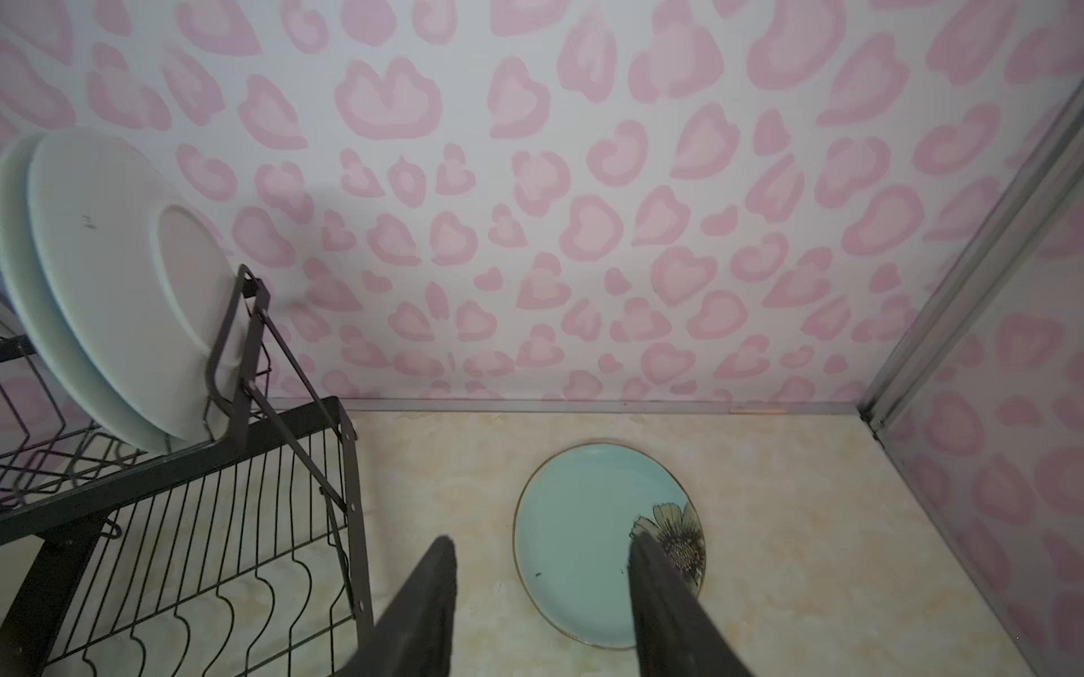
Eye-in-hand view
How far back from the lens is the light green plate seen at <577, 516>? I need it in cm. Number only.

43.4

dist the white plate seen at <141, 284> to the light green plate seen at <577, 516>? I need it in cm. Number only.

41.0

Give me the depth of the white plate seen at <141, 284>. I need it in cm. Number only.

20.7

